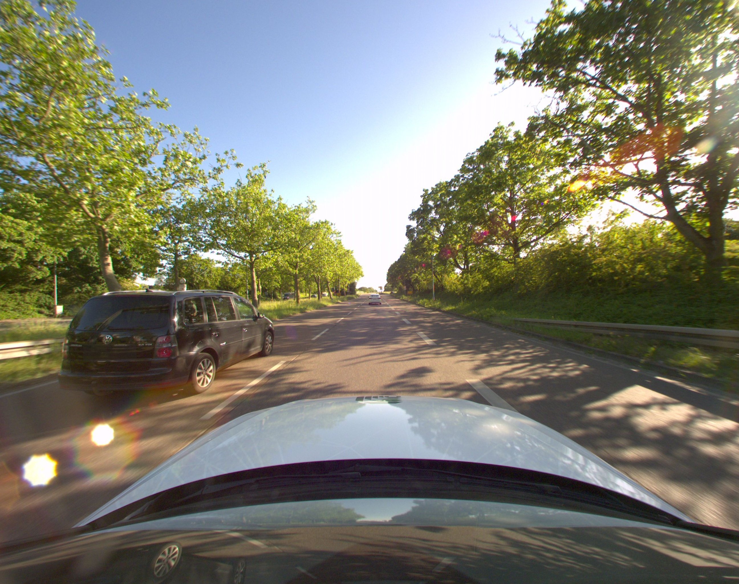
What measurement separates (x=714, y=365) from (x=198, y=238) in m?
23.1

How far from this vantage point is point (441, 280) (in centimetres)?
4064

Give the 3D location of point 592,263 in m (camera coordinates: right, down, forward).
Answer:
(8.00, -0.96, 10.14)

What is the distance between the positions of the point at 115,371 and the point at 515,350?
8110 millimetres

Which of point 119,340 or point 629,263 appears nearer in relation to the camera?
point 119,340

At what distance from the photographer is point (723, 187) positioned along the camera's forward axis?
7522mm

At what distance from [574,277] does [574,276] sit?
11cm

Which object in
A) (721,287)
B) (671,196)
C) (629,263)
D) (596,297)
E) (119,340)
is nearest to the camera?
(119,340)

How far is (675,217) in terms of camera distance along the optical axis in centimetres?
834

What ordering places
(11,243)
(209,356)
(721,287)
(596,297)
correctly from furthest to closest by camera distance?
(11,243) → (596,297) → (721,287) → (209,356)

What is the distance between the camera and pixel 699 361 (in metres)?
5.03

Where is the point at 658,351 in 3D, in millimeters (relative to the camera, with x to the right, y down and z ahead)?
(5988, 1265, 5836)

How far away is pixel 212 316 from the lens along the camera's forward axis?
4.91 metres

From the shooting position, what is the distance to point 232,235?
64.8ft

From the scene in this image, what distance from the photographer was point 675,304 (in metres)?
8.16

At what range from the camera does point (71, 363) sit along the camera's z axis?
9.88 ft

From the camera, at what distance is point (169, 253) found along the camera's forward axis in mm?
16550

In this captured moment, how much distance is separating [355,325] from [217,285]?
5374cm

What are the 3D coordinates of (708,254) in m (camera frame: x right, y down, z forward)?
(9.66, -1.02, 7.99)

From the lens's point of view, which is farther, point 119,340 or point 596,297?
point 596,297

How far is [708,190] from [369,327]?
11920 millimetres

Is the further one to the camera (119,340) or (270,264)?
(270,264)

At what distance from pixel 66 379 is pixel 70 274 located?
2008 inches
